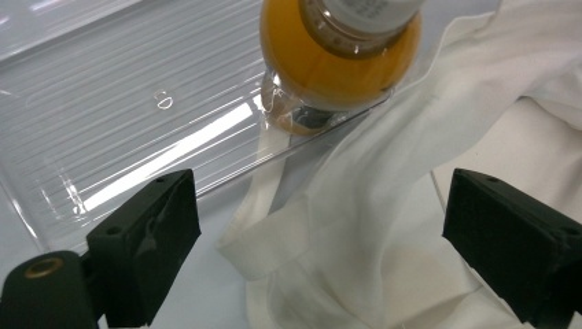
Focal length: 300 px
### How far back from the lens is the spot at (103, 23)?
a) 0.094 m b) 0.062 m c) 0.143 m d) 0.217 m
d

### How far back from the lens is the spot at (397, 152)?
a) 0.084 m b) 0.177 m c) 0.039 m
b

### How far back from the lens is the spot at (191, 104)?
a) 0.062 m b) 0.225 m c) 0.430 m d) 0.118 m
b

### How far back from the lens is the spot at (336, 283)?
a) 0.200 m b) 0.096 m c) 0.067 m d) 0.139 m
a

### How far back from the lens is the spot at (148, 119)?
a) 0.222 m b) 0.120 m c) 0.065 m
a

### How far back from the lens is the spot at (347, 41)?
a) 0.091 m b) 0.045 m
a

